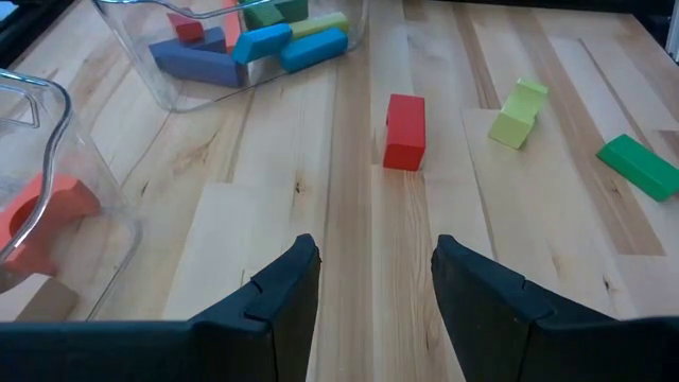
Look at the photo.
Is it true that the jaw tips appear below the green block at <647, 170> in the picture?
Yes

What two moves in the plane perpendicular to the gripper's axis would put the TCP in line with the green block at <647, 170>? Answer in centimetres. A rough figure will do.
24 cm to the right, 2 cm down

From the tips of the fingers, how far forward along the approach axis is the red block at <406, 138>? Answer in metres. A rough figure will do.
0.17 m

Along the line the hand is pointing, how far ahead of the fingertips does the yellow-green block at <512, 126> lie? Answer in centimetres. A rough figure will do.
20 cm

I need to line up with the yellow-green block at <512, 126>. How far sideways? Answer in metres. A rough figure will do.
0.14 m to the right

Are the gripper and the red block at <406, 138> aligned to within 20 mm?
No

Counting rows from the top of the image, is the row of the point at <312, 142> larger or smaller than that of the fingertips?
Smaller

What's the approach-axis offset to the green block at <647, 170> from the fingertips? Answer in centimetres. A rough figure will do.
18 cm

